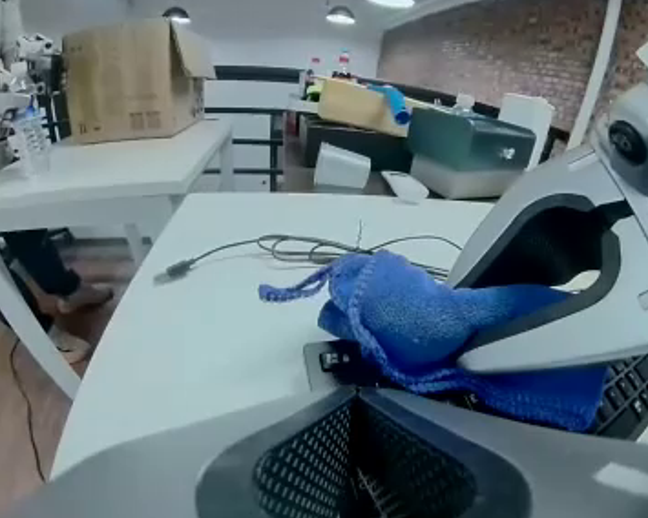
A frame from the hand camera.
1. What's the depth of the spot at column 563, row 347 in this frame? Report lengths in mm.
78 millimetres.
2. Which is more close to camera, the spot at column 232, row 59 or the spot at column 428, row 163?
The spot at column 428, row 163.
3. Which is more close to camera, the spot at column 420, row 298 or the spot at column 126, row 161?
The spot at column 420, row 298.
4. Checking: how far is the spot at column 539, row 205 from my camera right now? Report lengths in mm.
104 millimetres.
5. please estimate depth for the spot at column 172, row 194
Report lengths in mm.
413 millimetres.
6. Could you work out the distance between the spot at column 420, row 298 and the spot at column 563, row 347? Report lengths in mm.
61 millimetres.
